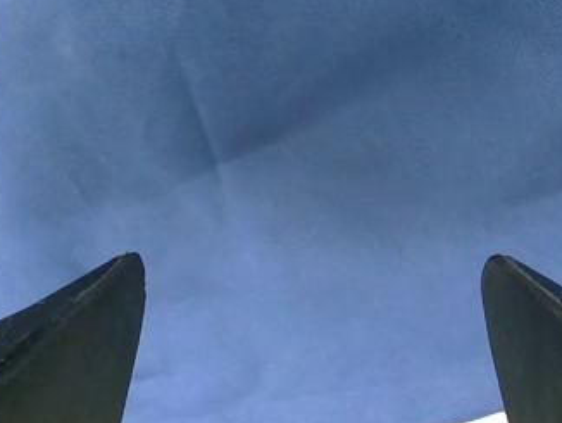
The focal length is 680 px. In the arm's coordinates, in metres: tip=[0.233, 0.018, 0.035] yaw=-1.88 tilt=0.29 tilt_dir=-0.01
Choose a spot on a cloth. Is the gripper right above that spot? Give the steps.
Cloth: at (318, 37)
Going straight down, the gripper lands at: (321, 211)
Error right in the picture ≈ -0.001 m
Error up in the picture ≈ 0.046 m
Picture right, in the arm's axes = (cos(yaw), sin(yaw)) = (cos(-1.88), sin(-1.88)) = (-0.304, -0.953)
Picture up, in the arm's axes = (-sin(yaw), cos(yaw)) = (0.953, -0.304)
Move = error right × picture right + error up × picture up = -0.001 × (-0.304, -0.953) + 0.046 × (0.953, -0.304) = (0.044, -0.013) m
New position = tip + move = (0.233, 0.018) + (0.044, -0.013) = (0.277, 0.005) m
Distance to move = √(0.044² + (-0.013)²) = 0.046 m
Lined up (within 0.02 m)? 0.046 ≥ 0.02, so no
